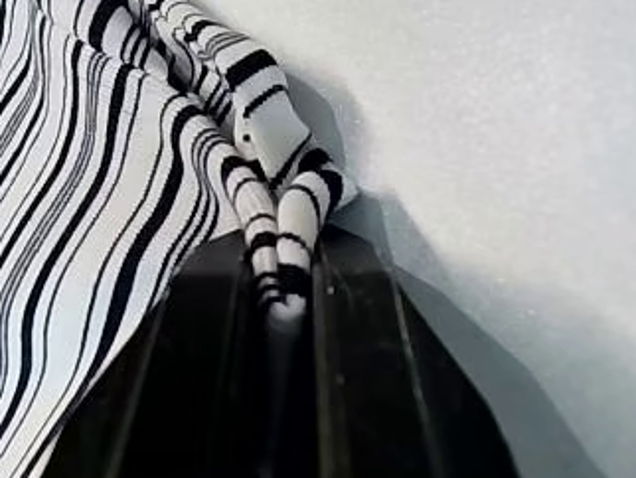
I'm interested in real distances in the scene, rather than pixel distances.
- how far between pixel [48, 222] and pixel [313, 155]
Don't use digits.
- three inches
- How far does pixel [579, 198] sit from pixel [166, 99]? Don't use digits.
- three inches
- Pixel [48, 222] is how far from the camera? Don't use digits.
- five inches
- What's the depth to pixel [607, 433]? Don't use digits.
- three inches
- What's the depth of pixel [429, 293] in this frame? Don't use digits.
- four inches
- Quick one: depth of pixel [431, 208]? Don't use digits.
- four inches
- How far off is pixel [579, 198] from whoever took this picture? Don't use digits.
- three inches
